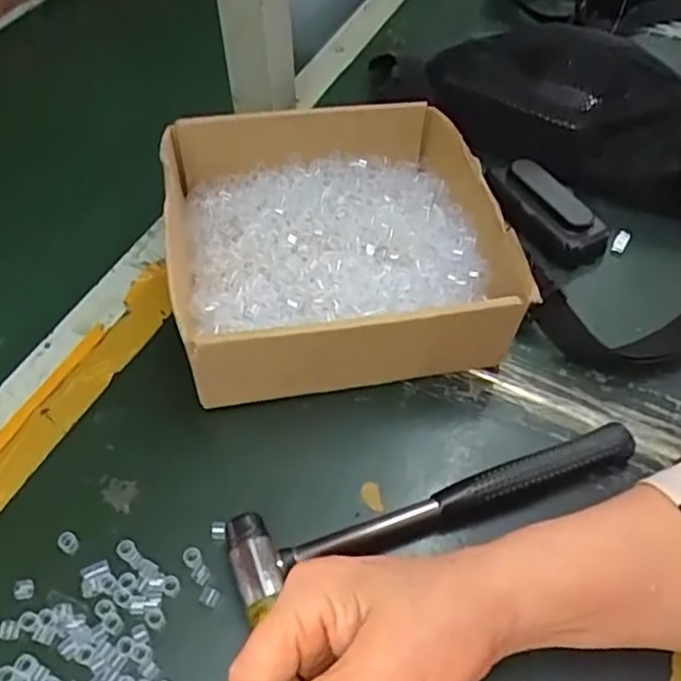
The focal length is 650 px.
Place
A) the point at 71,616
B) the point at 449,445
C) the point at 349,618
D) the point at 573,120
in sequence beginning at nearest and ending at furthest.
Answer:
the point at 349,618, the point at 71,616, the point at 449,445, the point at 573,120

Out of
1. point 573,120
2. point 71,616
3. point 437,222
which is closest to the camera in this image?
point 71,616

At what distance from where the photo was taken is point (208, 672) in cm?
31.6

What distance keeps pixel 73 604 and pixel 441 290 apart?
276 mm

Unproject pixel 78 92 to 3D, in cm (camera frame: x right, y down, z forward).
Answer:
(-28.2, -26.7, 69.7)

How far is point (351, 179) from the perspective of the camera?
485 millimetres

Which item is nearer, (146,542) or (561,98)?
(146,542)

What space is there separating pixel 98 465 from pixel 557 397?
0.933 ft

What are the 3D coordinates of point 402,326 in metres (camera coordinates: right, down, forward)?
(0.035, -0.008, 0.367)

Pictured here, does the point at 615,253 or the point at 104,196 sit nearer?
the point at 615,253

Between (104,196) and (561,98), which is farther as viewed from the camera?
(104,196)

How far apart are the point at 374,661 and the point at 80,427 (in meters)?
0.237

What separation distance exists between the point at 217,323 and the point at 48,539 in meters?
0.151

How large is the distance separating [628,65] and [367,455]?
35.7 centimetres

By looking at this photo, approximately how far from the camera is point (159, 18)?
1.969 ft

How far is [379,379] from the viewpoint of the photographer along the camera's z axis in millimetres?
408

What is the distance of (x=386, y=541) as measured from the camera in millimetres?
346

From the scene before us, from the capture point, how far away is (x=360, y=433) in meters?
0.396

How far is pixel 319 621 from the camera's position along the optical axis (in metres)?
0.252

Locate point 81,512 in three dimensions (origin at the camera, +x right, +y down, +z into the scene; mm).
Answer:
(-143, 95, 358)

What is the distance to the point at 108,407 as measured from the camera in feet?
1.306

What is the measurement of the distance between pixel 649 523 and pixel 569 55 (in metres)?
0.363

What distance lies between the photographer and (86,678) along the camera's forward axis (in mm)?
307
